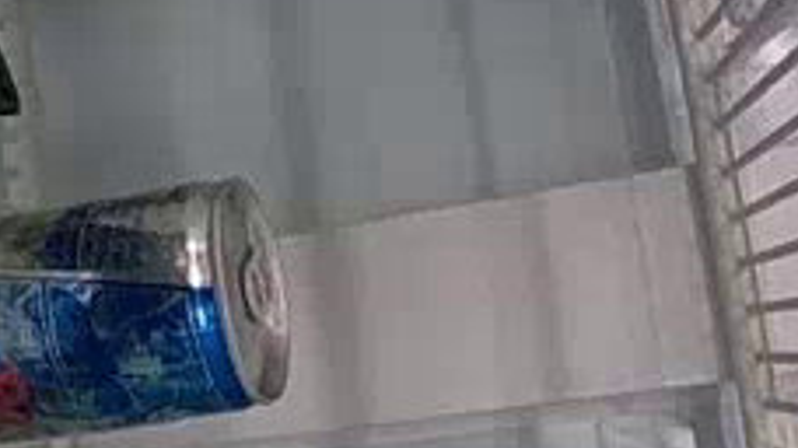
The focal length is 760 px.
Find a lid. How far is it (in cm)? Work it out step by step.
Pixel: (250, 278)
Endpoints: (229, 180), (272, 396)
Size in pixels = √((272 − 229)² + (396 − 180)²) = 220 px
Actual size ≈ 5.0 cm
Distance = focal length × actual size / size in pixels = 760 × 5.0 / 220 = 17.3 cm
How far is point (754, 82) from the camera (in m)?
0.246
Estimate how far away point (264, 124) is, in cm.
34.0
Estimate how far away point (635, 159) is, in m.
0.306
